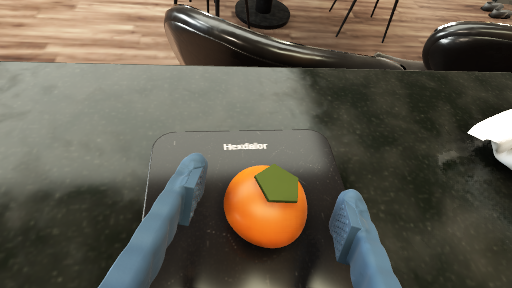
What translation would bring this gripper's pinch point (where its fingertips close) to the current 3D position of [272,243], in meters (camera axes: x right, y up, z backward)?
(0.001, -0.028, 0.014)

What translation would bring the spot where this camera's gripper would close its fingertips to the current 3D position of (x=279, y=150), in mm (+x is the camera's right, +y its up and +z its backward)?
(13, 27, -68)

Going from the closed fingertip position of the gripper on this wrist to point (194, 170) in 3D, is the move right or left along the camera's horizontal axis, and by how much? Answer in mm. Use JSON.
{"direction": "left", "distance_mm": 46}

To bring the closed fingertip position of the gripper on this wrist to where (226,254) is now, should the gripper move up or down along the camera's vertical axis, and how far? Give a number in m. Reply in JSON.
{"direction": "down", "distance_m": 0.046}

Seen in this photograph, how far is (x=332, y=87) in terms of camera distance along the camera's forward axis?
33.0 cm

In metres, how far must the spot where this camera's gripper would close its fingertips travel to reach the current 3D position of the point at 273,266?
0.056

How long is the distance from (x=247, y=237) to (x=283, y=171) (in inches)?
1.96

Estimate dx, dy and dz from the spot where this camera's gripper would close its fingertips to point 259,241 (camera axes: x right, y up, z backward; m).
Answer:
(-0.007, -0.027, 0.015)

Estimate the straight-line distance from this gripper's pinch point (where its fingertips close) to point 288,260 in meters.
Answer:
0.056

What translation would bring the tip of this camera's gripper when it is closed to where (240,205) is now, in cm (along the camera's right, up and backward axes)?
(-1.9, -0.5, 1.2)

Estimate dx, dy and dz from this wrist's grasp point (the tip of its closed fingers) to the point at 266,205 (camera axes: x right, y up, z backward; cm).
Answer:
(-0.3, -0.5, 1.3)

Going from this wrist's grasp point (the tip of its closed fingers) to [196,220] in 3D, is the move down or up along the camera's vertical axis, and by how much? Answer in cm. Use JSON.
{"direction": "down", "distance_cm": 2.5}

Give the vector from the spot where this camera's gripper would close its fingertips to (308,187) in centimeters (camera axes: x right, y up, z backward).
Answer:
(3.7, -0.5, -5.0)

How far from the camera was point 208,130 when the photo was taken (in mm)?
267

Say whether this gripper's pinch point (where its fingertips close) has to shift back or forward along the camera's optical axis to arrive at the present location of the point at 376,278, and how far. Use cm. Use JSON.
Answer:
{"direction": "back", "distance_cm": 7.0}

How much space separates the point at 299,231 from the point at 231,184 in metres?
0.055

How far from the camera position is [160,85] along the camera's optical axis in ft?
0.970

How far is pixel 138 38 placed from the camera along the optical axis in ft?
6.005

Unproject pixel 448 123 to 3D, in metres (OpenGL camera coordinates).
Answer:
(0.240, 0.026, -0.318)

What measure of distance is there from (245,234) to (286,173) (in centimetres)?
4.9
